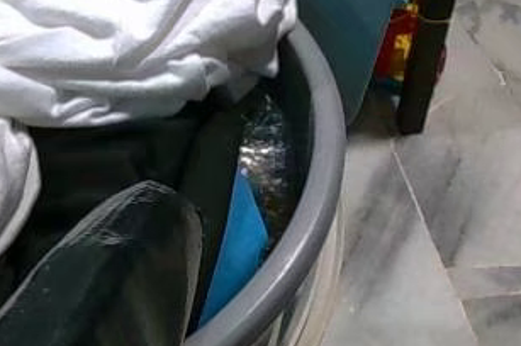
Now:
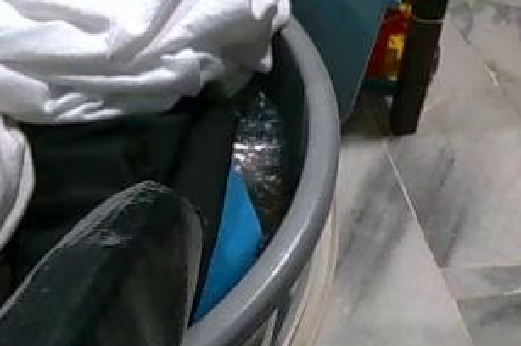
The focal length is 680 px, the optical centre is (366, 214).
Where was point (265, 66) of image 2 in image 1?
[272, 71]
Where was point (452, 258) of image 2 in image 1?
[458, 258]
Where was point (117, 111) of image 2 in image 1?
[124, 115]
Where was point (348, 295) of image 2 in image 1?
[354, 296]
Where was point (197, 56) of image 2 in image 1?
[203, 61]
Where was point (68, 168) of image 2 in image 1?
[75, 172]
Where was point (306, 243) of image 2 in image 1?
[311, 246]
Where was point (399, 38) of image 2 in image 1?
[406, 38]
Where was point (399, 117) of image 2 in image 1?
[406, 117]
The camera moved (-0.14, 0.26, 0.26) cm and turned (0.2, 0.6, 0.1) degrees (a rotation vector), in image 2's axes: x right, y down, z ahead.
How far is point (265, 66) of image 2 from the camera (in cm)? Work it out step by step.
Match in image 1: (272, 71)
Lens distortion: small
Without the rotation = (272, 71) rotated by (-0.2, -0.6, -0.1) degrees = (265, 73)
Shift in y = 73 − 66 = 7 px, too small to triangulate
Depth ≈ 36.9 cm
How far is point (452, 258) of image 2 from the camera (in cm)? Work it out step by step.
Match in image 1: (458, 258)
Lens distortion: small
Without the rotation = (458, 258) rotated by (-0.2, -0.6, -0.1) degrees = (451, 260)
Shift in y = 260 − 258 = 2 px, too small to triangulate
Depth ≈ 101.4 cm
